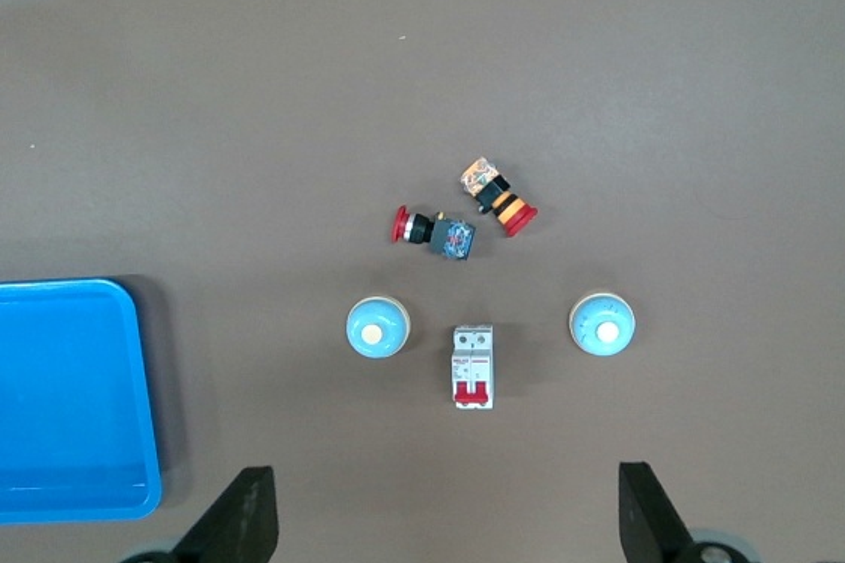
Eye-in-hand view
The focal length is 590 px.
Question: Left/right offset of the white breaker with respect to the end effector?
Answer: Right: 0.4 centimetres.

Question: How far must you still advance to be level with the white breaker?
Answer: 37.0 centimetres.

